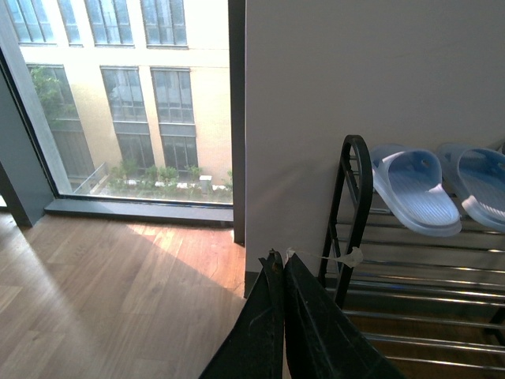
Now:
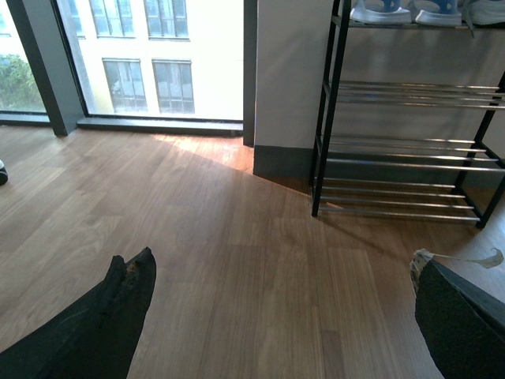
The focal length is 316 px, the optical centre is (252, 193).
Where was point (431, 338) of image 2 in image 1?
on the gripper
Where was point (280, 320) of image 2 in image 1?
hidden
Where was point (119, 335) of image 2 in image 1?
on the gripper
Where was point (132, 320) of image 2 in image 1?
on the gripper
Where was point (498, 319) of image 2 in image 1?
on the gripper
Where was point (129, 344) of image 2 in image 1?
on the gripper
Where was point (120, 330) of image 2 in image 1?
on the gripper
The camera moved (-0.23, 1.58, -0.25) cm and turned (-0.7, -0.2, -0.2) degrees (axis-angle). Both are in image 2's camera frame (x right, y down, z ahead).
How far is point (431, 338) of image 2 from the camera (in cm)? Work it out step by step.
Same point in image 1: it moves with the camera, so can't triangulate
Estimated depth ≈ 8.8 cm
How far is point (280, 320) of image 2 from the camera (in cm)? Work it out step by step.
Same point in image 1: hidden, so can't triangulate
Estimated depth ≈ 66.2 cm
